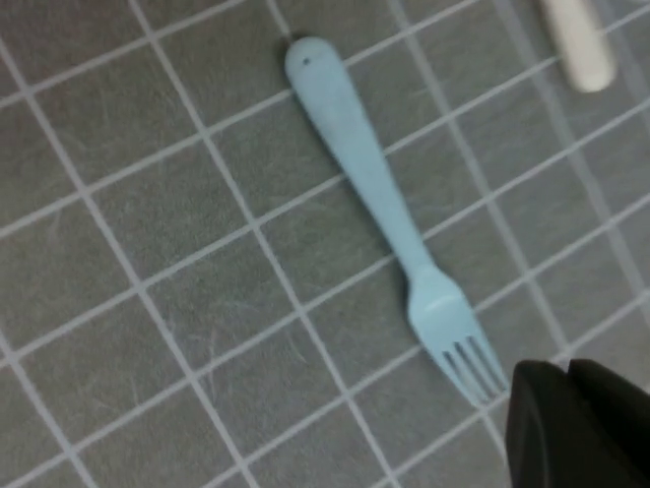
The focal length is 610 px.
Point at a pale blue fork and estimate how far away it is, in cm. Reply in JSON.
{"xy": [392, 219], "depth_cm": 26.9}
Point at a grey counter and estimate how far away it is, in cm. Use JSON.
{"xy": [133, 254], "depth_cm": 24.1}
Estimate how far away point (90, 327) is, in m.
0.237
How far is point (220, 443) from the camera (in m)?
0.249
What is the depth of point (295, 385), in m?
0.258
